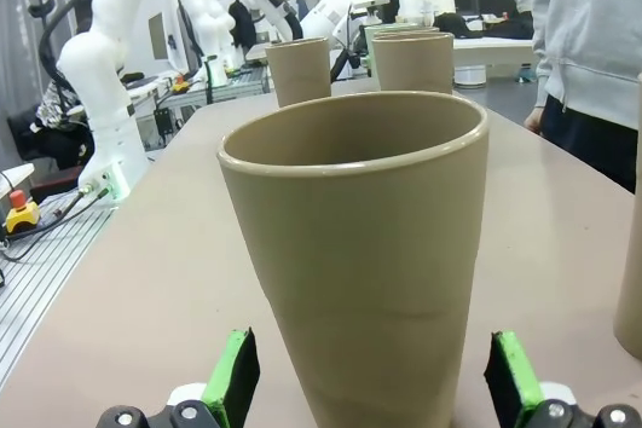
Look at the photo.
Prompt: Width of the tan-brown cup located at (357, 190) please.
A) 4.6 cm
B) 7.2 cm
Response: B)

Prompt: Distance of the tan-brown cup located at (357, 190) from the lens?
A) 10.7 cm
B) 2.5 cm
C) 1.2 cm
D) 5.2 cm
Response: A)

